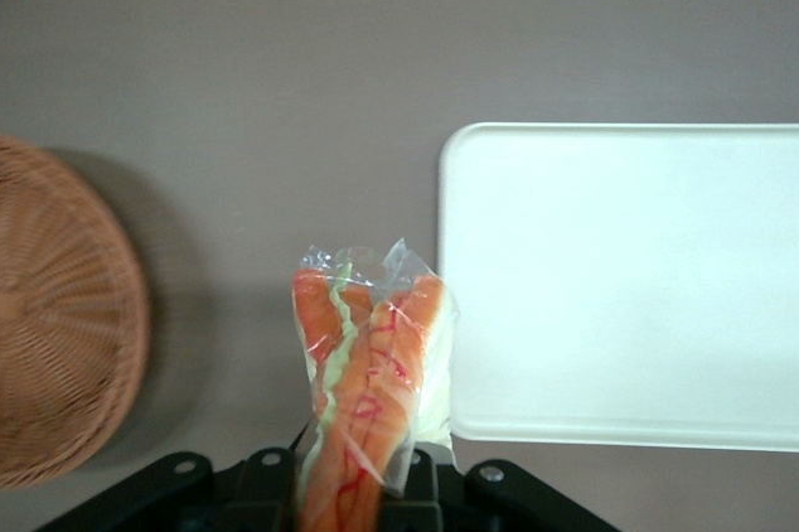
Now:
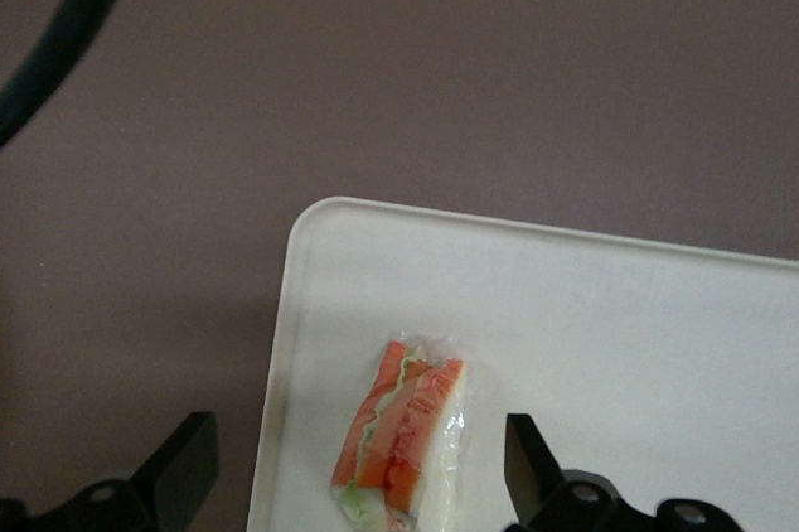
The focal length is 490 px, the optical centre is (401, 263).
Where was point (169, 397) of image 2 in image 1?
hidden
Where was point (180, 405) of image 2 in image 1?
hidden
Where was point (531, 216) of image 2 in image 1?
[629, 118]
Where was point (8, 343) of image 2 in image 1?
[216, 280]
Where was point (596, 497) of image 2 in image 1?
on the gripper
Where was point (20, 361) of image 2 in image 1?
[229, 293]
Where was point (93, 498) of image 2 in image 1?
on the gripper
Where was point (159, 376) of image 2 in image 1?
hidden
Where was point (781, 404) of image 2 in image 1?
out of view
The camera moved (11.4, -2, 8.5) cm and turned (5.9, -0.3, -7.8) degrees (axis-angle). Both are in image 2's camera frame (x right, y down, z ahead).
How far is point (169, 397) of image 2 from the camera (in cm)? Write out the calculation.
Same point in image 1: hidden, so can't triangulate
Depth ≈ 33.5 cm
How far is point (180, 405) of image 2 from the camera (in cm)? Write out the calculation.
Same point in image 1: hidden, so can't triangulate
Depth ≈ 33.4 cm
